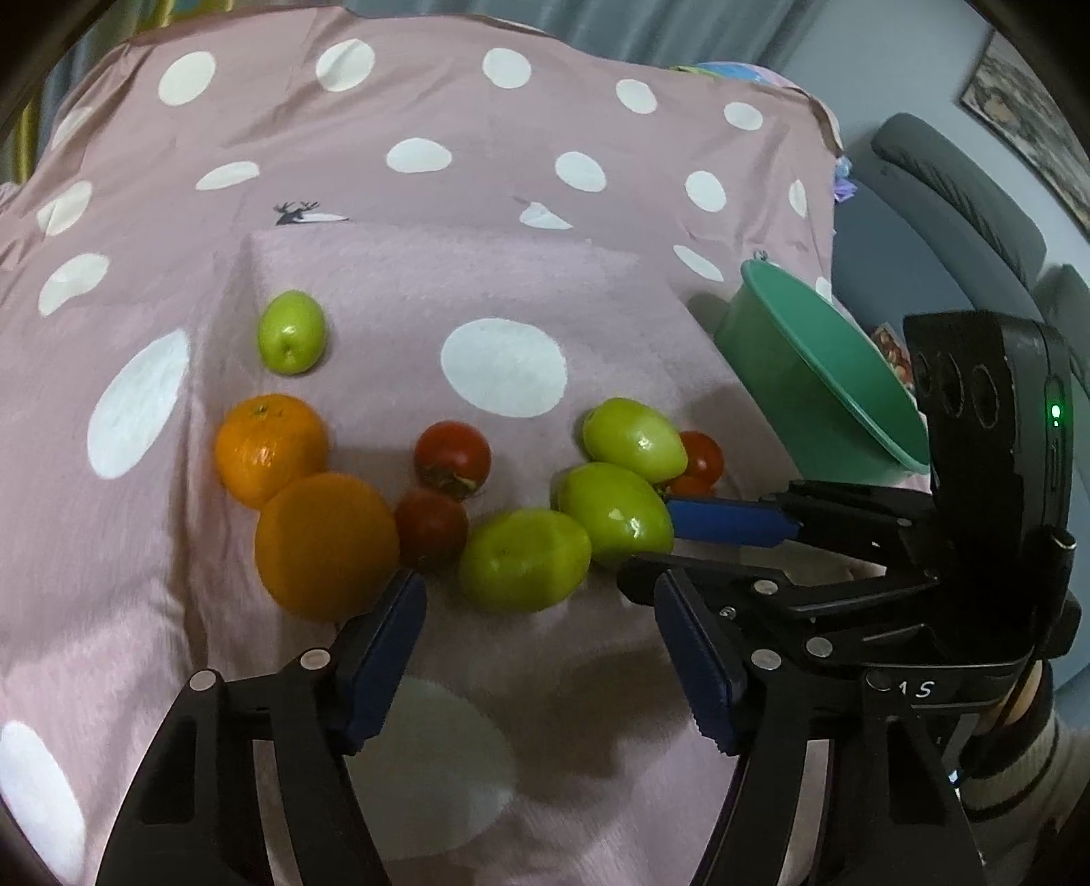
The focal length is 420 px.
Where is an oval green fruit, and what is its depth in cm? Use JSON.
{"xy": [528, 558], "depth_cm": 12.6}
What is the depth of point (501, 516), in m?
0.14
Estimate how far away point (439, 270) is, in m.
0.22
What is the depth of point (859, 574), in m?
0.17
